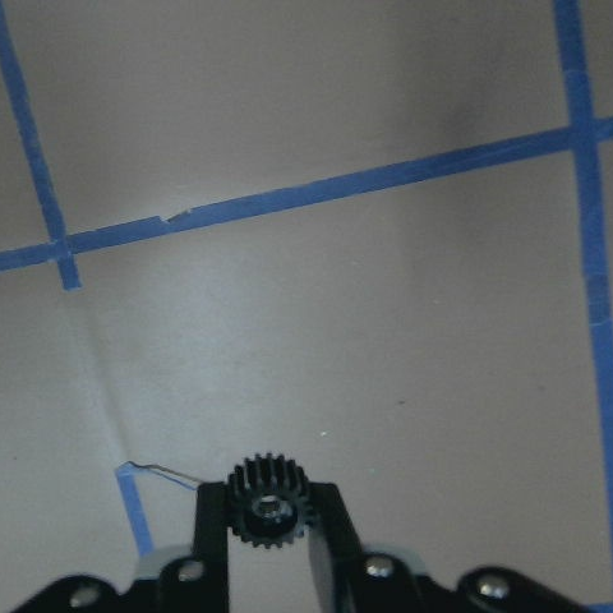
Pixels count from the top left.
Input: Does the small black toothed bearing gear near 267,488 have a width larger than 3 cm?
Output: no
